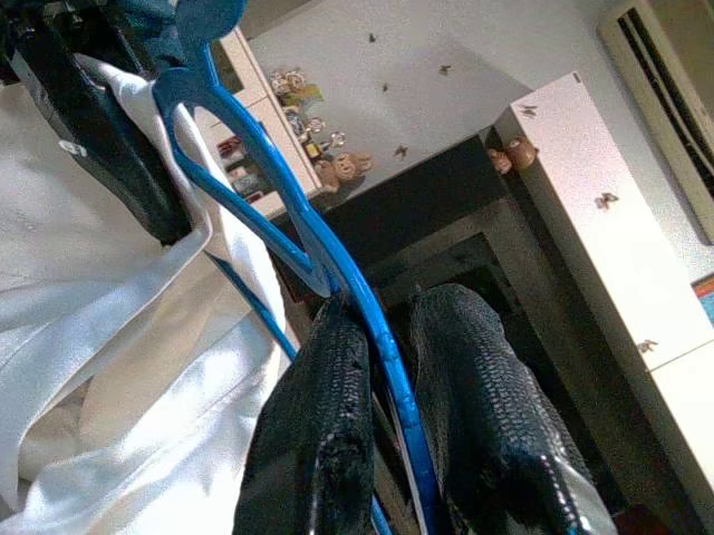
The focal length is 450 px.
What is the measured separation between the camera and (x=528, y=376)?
0.211 ft

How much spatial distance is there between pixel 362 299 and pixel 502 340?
0.99 inches

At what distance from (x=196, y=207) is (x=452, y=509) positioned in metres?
0.124

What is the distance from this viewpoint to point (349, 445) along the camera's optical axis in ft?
0.194

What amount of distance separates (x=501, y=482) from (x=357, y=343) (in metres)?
0.029

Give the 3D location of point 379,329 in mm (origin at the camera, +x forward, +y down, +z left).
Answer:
(78, 12, -4)

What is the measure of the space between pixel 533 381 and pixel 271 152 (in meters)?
0.066

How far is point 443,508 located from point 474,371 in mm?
21

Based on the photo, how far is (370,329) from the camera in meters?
0.078

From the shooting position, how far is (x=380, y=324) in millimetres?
78

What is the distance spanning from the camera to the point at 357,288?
84 millimetres

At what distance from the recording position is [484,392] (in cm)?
6.2

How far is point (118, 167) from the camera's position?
145 millimetres

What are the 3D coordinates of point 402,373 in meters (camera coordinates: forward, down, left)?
(0.073, 0.018, -0.008)

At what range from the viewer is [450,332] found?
0.074m

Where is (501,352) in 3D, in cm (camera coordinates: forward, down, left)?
(6.8, 1.4, -2.2)

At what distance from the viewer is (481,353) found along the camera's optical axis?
67mm
